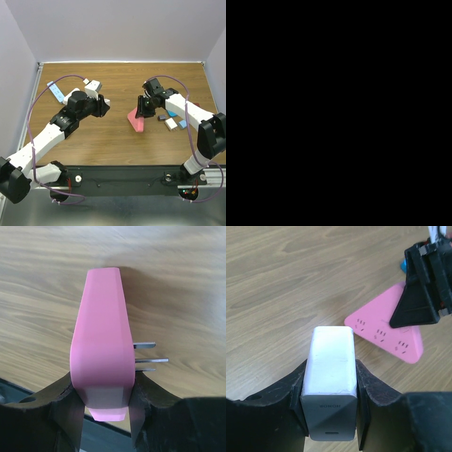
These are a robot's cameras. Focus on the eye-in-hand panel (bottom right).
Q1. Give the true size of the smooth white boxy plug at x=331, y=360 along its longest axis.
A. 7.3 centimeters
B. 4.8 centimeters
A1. A

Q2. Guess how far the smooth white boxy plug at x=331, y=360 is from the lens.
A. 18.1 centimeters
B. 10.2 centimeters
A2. B

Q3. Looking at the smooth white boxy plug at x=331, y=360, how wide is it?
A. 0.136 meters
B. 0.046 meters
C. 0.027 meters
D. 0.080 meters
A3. C

